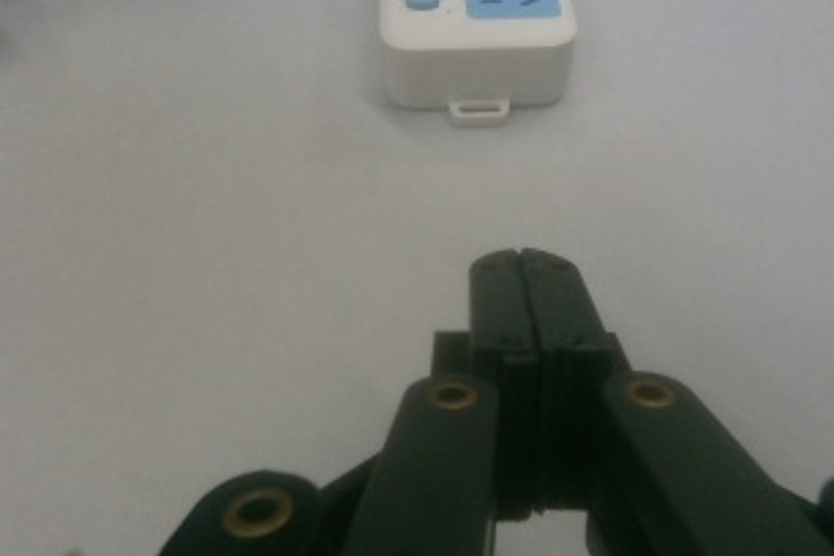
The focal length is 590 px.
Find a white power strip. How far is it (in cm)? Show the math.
Pixel: (481, 28)
Opposite edges: (380, 28), (576, 28)
Size in pixels = 576 - 380 = 196 px
True size ~ 7.0 cm
Depth = focal length * true size / size in pixels = 590 * 7.0 / 196 = 21.1 cm
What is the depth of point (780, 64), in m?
0.25
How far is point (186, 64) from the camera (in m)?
0.24
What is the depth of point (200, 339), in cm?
17.4
